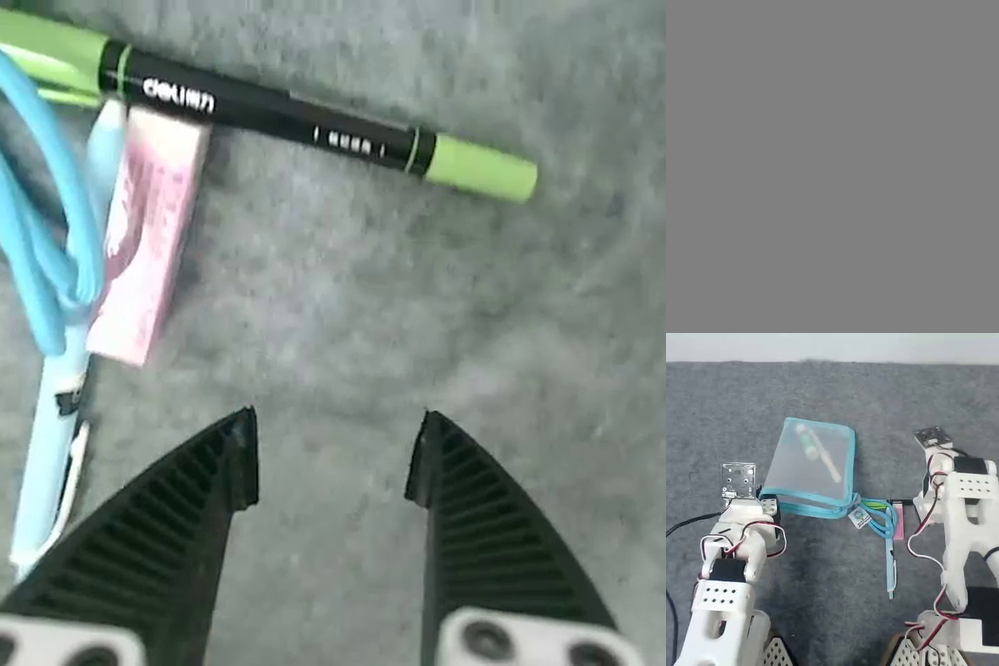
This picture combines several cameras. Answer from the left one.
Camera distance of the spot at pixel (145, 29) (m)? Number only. 0.152
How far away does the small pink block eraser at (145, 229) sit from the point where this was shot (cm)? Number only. 16.1
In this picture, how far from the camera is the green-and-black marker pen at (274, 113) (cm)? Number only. 15.3
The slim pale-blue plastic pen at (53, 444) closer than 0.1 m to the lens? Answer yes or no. No
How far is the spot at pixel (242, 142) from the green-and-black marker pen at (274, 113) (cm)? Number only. 1.4
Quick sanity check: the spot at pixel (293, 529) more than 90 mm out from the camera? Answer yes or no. Yes
